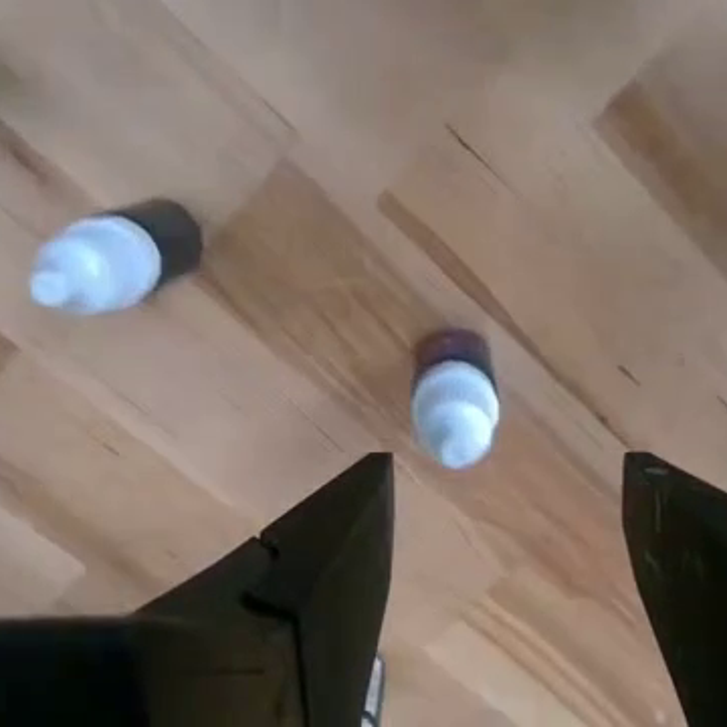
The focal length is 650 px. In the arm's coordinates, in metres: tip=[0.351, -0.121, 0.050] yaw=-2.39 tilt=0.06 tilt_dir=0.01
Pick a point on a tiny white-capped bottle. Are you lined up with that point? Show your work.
Tiny white-capped bottle: at (453, 400)
Where the gripper would land: (506, 376)
Gap right in the image ≈ -0.012 m
Gap up in the image ≈ 0.007 m (as if seen from straight overhead; perspective puts the point's pixel below the landing spot)
Image right, in the arm's axes = (cos(yaw), sin(yaw)) = (cos(-2.39), sin(-2.39)) = (-0.731, -0.683)
Image up, in the arm's axes = (-sin(yaw), cos(yaw)) = (0.683, -0.731)
Move = gap right × image right + gap up × image up = -0.012 × (-0.731, -0.683) + 0.007 × (0.683, -0.731) = (0.014, 0.003) m
Goal = tip + move = (0.351, -0.121) + (0.014, 0.003) = (0.365, -0.118) m
Distance to move = √(0.014² + 0.003²) = 0.014 m
Lined up (within 0.02 m)? 0.014 < 0.02, so yes
